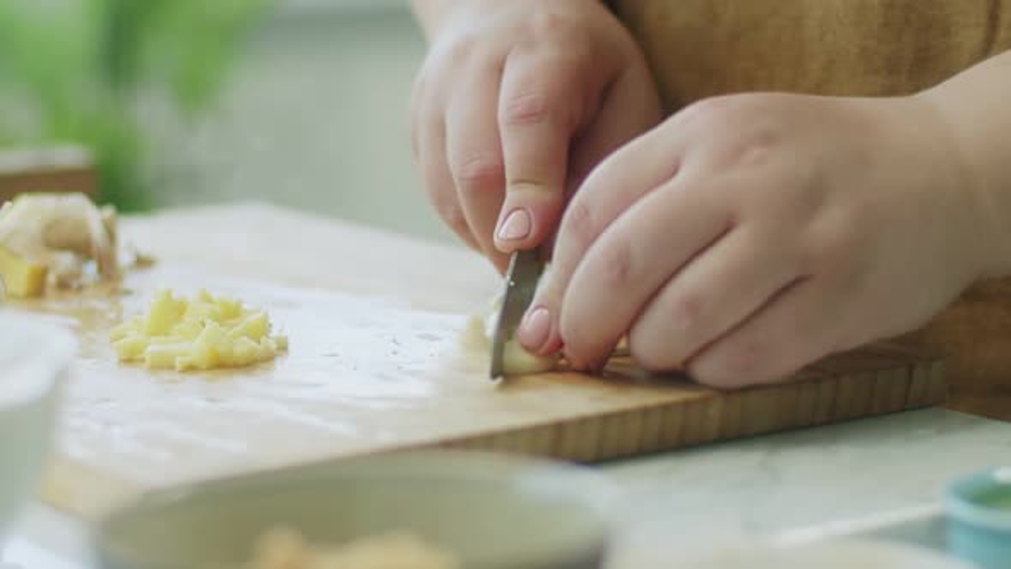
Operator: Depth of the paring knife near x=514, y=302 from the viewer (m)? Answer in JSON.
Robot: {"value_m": 0.863}
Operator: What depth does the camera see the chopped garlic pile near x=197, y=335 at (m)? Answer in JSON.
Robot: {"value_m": 0.859}
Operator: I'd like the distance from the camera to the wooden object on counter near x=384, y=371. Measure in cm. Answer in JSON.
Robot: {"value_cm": 83.5}
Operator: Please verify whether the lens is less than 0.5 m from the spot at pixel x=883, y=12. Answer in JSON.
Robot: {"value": false}
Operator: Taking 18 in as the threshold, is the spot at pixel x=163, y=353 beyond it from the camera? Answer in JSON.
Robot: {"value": true}
